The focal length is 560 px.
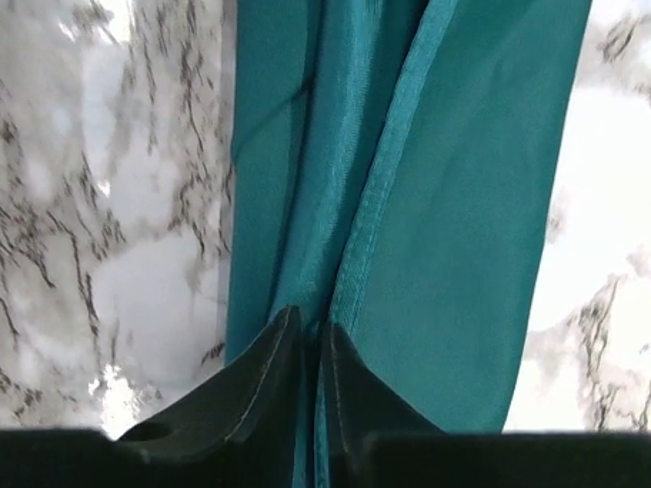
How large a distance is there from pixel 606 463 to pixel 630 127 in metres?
0.18

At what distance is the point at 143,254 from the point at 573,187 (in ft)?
0.44

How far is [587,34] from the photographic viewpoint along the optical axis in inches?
6.69

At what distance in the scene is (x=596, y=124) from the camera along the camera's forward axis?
177mm

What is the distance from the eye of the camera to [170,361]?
15.6 centimetres

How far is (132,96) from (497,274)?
4.61 inches

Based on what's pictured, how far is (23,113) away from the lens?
0.14 m

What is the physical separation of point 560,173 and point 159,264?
12.6 cm

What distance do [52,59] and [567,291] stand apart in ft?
0.55

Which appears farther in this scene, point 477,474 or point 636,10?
point 636,10

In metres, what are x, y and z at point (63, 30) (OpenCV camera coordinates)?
(-0.062, -0.050, 0.133)

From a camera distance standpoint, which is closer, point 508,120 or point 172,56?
point 172,56

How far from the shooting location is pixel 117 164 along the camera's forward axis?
143mm

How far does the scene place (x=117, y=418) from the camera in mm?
156

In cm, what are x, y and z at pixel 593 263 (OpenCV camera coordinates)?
(9.1, 0.7, 18.8)

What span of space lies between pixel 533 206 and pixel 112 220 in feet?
0.41

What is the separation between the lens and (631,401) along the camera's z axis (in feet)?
0.68

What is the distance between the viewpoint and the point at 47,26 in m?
0.13

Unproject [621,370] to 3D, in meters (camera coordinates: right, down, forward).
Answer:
(0.109, 0.047, 0.202)

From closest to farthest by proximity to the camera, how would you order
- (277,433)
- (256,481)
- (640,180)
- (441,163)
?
(256,481)
(277,433)
(441,163)
(640,180)

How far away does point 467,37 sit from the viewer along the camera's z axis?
156 millimetres

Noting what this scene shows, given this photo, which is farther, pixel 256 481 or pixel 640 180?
pixel 640 180

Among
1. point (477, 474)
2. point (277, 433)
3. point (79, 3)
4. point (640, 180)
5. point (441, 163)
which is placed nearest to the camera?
point (477, 474)
